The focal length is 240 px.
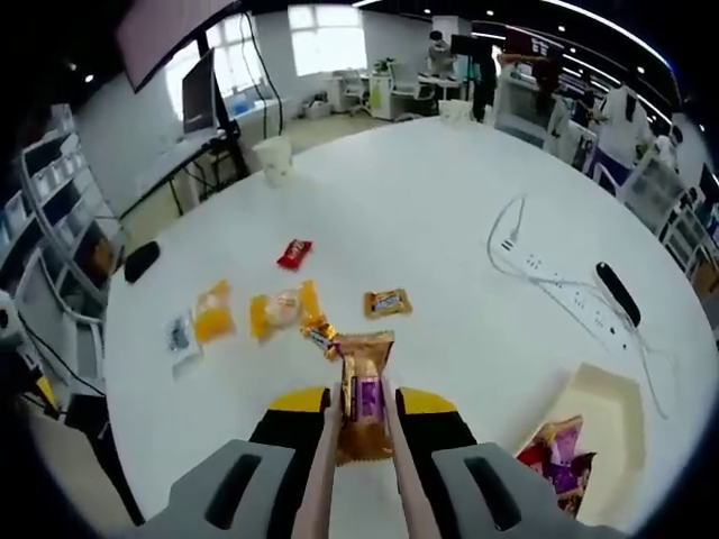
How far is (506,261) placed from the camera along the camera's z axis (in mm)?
256

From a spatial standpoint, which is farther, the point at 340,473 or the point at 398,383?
the point at 398,383

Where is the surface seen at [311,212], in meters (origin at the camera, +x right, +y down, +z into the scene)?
(-0.076, -0.097, 0.338)

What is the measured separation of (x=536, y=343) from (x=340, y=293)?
0.21m

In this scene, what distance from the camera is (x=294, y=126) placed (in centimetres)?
343.1

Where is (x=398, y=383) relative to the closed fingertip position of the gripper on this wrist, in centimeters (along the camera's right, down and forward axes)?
(1.8, 3.2, 5.6)

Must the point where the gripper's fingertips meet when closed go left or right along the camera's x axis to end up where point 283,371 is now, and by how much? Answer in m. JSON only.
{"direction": "left", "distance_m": 0.083}

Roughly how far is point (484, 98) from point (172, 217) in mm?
4416

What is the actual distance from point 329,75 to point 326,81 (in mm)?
195

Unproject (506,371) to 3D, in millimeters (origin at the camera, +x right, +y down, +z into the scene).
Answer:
(130, 84, 177)

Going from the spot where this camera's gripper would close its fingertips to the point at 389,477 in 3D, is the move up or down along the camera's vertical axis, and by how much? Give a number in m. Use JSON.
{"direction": "down", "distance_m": 0.097}

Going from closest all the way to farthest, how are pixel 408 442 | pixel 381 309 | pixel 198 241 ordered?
pixel 408 442 → pixel 381 309 → pixel 198 241

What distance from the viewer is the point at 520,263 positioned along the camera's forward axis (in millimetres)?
252

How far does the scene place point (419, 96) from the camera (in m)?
2.47

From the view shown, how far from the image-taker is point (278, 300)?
0.728 feet

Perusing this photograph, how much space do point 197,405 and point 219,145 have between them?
569 mm

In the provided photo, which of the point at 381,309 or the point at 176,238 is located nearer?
the point at 381,309

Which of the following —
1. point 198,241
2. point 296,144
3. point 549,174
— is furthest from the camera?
point 296,144

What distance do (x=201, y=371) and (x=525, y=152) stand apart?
84.4 centimetres

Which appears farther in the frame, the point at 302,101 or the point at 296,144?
the point at 302,101

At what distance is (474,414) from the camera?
0.518 ft

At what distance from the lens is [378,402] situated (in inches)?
4.52

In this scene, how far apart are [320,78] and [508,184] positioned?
4898 millimetres

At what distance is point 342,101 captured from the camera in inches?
135.63

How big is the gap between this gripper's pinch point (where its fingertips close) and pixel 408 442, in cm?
6.2

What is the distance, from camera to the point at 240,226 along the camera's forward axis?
13.31 inches

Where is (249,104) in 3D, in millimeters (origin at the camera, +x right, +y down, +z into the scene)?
(-1003, -1537, 1519)
